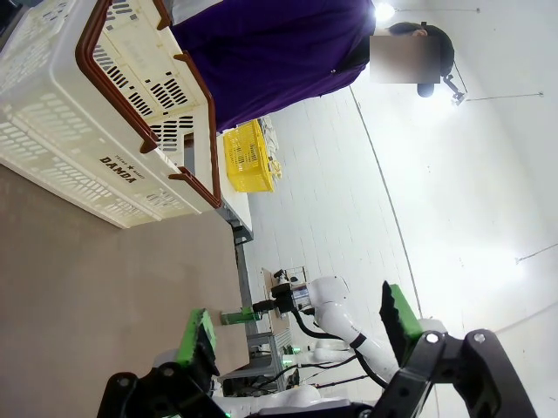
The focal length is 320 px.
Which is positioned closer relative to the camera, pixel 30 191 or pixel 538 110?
pixel 30 191

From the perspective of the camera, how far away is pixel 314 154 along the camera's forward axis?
4.640 metres

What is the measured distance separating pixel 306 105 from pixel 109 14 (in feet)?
15.731

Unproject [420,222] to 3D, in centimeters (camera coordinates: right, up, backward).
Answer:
(189.1, -11.6, -400.8)

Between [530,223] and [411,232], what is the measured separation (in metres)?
1.879

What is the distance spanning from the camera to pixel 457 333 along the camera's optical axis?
3.544m

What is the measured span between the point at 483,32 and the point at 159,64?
5.959 meters

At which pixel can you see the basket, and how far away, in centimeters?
(105, 122), 28.1 centimeters

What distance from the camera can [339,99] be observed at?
4.768 meters

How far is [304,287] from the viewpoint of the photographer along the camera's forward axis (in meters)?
1.005

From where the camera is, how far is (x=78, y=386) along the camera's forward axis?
331 millimetres

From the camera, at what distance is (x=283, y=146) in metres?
4.809

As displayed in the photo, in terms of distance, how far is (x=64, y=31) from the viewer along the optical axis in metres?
0.204

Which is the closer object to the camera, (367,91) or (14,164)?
(14,164)

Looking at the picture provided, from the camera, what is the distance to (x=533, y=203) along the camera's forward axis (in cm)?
356.3

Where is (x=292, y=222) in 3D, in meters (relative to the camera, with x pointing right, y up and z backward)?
(0.161, -0.121, -4.490)

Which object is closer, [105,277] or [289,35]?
[105,277]

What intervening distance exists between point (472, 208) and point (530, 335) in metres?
2.061
